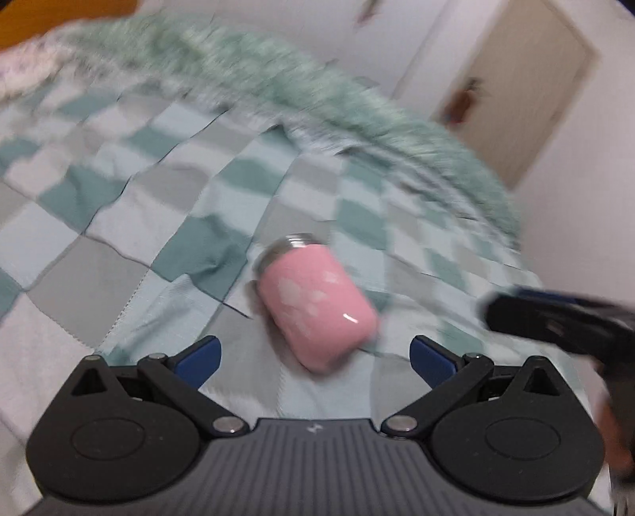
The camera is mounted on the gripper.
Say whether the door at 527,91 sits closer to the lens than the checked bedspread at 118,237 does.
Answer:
no
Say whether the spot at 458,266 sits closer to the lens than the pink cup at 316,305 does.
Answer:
no
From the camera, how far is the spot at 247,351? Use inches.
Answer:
9.4 in
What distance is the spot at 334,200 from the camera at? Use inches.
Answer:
19.7 in
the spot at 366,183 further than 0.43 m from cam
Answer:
yes
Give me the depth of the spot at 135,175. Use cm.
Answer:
33.4 cm
